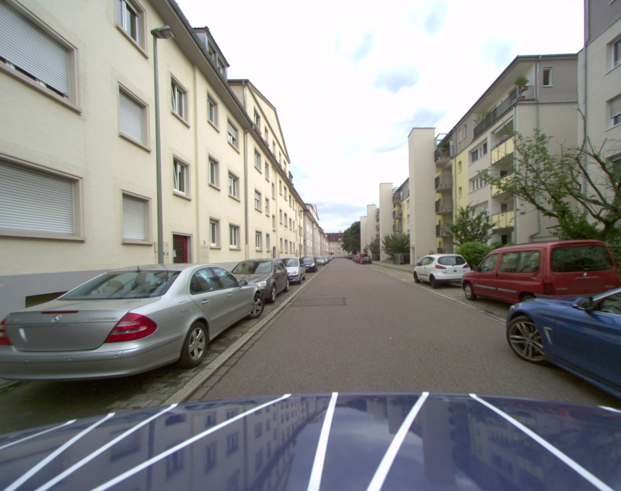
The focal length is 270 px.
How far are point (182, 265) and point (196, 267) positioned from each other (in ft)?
2.40

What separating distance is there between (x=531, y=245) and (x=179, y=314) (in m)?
22.5

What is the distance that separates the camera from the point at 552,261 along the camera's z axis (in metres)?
5.09

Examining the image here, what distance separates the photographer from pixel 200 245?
12671 millimetres

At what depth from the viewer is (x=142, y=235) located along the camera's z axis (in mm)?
9393

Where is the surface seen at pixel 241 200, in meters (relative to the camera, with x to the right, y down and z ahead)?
(-4.29, -2.89, 18.00)

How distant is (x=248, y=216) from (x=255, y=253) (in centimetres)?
275

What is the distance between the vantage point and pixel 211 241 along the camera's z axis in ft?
46.5

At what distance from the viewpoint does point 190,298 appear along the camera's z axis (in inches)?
167

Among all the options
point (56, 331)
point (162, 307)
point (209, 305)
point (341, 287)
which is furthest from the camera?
point (341, 287)

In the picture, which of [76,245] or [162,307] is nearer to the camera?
[162,307]

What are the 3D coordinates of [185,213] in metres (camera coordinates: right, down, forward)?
(-5.11, -1.29, 11.82)

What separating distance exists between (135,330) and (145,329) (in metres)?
0.12

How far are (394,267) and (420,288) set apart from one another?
17762 mm

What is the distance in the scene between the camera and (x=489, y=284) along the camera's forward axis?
278 inches

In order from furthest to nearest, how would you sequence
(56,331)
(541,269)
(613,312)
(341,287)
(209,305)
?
1. (341,287)
2. (541,269)
3. (209,305)
4. (56,331)
5. (613,312)

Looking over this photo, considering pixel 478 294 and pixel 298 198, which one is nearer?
pixel 478 294

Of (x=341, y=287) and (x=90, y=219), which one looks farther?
(x=341, y=287)

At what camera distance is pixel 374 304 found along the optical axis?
853 cm

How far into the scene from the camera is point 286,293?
1127 cm

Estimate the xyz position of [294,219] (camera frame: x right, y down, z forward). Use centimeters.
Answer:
(-201, -366, 3822)

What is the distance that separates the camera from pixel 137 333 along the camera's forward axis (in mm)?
3034

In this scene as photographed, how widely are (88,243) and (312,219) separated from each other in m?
58.0
